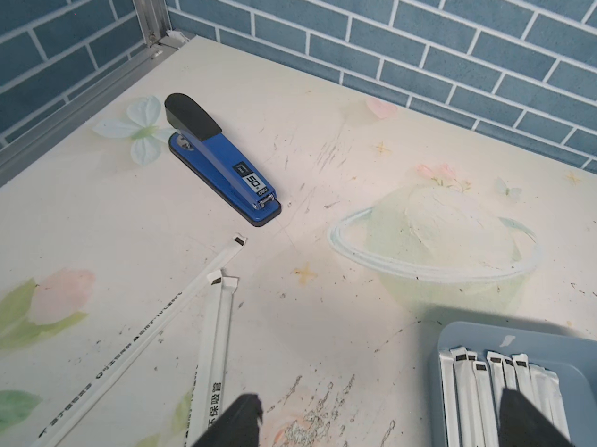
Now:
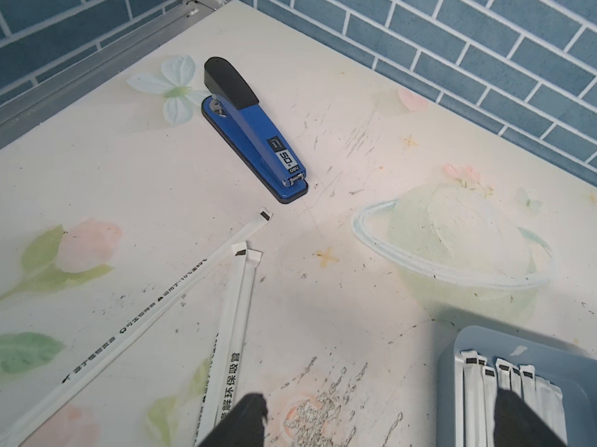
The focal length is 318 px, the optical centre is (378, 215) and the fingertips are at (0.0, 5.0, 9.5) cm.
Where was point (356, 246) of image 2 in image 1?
[334, 258]
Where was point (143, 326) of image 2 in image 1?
[120, 369]
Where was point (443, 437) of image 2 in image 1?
[437, 439]
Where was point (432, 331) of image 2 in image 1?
[418, 333]
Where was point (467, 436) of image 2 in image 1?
[463, 435]
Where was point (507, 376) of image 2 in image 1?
[500, 369]
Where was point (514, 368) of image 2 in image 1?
[506, 359]
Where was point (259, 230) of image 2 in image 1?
[234, 256]
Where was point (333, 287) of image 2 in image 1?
[314, 303]
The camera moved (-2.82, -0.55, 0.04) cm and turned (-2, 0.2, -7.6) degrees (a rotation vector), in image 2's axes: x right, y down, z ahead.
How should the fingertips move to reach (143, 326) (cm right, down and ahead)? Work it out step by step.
Same point in image 1: (120, 369)
Lens distortion: small
Corrected for the turn = (120, 369) rotated by (2, -0.2, 7.6) degrees = (105, 321)
Shift in x = 105 - 143 = -38 px
Pixels from centre = 105 - 378 = -273 px
Depth = (focal length * move right - pixels from centre * move ahead) / shift = (318 * (-2.82) - (-273) * 0.04) / (-38) = (-896.76 - (-10.92)) / (-38) = -885.84 / (-38) = 23.3 cm
Right of the camera: about -17.2 cm
Down from the camera: about 7.6 cm
Offset = (right, down, depth) - fingertips = (-17.2, 7.6, 23.3) - (0.0, 5.0, 9.5) = (-17.2, 2.6, 13.8) cm
If I closed now, would that point be between the fingertips? no
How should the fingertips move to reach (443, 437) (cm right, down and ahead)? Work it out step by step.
Same point in image 1: (437, 439)
Lens distortion: small
Corrected for the turn = (437, 439) rotated by (2, -0.2, 7.6) degrees = (406, 428)
Shift in x = 406 - 443 = -37 px
Pixels from centre = 406 - 378 = 28 px
Depth = (focal length * move right - pixels from centre * move ahead) / shift = (318 * (-2.82) - 28 * 0.04) / (-37) = (-896.76 - 1.12) / (-37) = -897.88 / (-37) = 24.3 cm
Right of the camera: about 5.0 cm
Down from the camera: about 15.9 cm
Offset = (right, down, depth) - fingertips = (5.0, 15.9, 24.3) - (0.0, 5.0, 9.5) = (5.0, 10.9, 14.8) cm
If I closed now, would that point be between the fingertips? no
